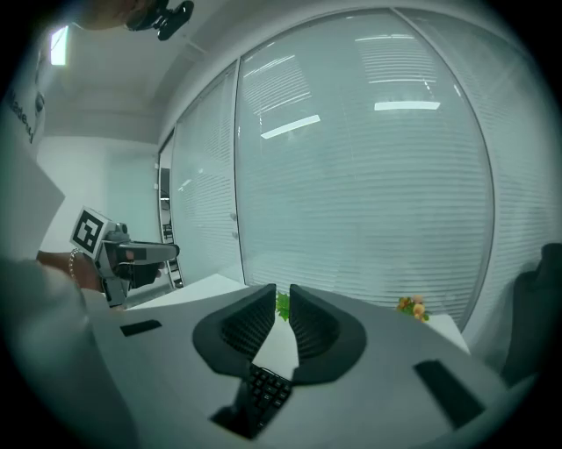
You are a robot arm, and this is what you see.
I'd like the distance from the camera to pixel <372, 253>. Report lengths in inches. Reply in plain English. Looking through the camera, pixel <372, 253> is about 16.3 in away.
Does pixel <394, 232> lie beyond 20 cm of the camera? yes
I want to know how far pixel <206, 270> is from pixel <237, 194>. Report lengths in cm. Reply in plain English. distance from pixel <206, 270> to pixel <237, 194> is roughly 67.3 cm
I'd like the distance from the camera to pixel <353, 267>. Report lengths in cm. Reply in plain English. Pixel <353, 267> appears at a camera distance of 45.2 cm.
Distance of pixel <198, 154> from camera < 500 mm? no
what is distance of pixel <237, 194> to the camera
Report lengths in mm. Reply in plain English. The camera sees pixel <237, 194> at a depth of 665 mm.
